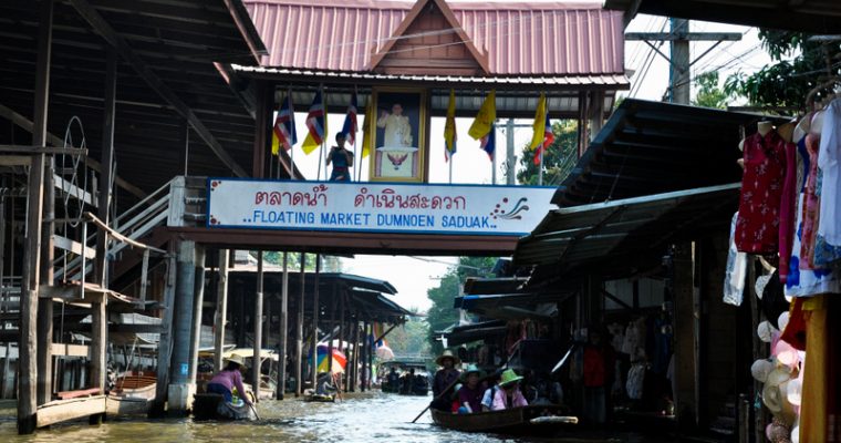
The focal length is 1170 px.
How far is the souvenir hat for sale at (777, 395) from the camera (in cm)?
747.7
